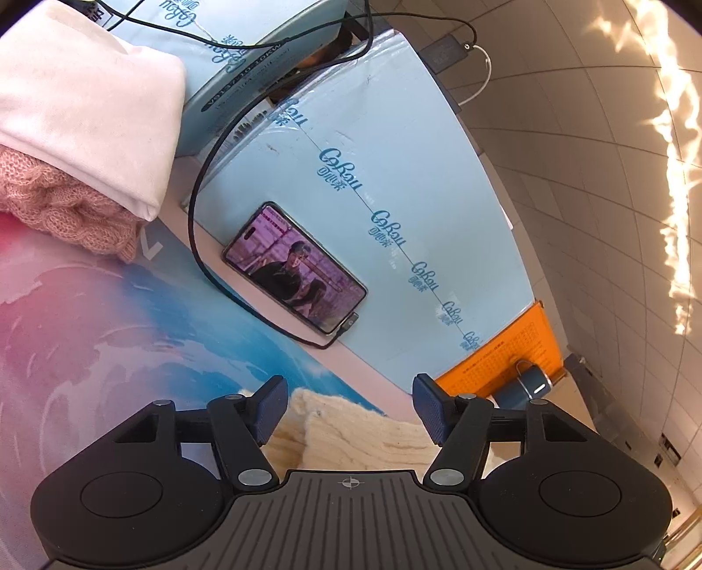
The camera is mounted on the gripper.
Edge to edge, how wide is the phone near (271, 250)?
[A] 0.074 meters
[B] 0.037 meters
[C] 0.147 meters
A
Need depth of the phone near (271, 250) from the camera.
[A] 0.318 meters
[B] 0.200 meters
A
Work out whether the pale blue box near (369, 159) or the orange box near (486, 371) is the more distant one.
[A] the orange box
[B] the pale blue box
A
